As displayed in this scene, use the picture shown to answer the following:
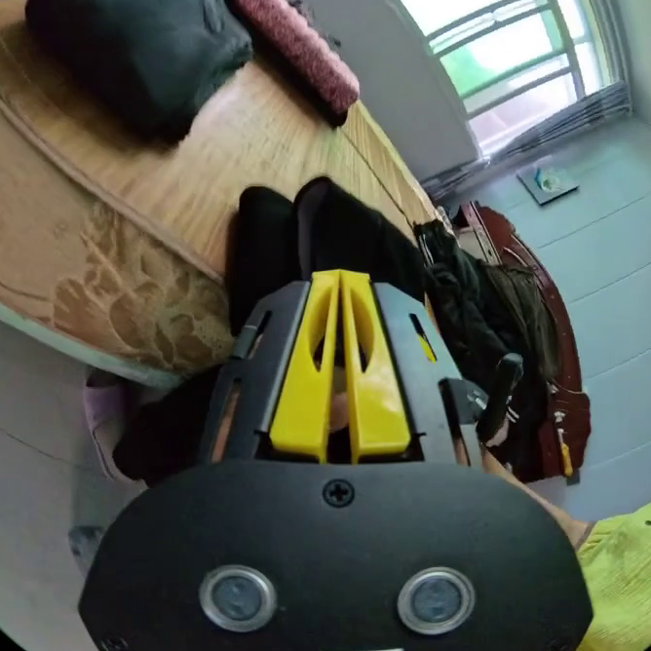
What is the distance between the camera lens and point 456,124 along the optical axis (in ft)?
6.842

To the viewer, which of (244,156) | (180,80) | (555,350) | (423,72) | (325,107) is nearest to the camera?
(180,80)

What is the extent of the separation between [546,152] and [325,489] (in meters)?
3.793

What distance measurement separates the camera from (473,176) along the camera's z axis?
2571 mm

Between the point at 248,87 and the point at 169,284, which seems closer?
the point at 169,284

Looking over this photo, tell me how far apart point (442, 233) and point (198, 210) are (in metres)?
1.178

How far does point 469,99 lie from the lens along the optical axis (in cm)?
196.8

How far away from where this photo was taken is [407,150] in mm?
2411

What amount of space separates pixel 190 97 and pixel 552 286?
250.4cm

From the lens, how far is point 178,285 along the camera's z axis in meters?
0.266

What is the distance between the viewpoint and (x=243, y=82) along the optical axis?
420mm

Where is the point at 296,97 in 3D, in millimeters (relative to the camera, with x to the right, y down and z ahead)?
(-92, -651, 614)

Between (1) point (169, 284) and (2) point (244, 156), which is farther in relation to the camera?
(2) point (244, 156)

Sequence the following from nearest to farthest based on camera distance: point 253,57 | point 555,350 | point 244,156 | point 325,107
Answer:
point 244,156
point 253,57
point 325,107
point 555,350

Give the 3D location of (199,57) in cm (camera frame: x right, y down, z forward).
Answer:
(-17.5, -33.9, 22.3)

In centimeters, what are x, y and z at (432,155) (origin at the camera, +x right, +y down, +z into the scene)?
(116.0, -180.0, 243.7)

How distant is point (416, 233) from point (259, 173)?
925 millimetres

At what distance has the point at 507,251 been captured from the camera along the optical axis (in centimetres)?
212.3

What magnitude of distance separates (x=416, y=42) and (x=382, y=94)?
23.93 inches

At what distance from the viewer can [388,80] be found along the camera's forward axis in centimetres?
179.7

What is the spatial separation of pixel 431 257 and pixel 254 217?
1.001m

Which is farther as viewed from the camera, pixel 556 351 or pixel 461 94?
pixel 461 94

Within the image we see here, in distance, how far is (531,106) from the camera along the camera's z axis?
184.6 cm
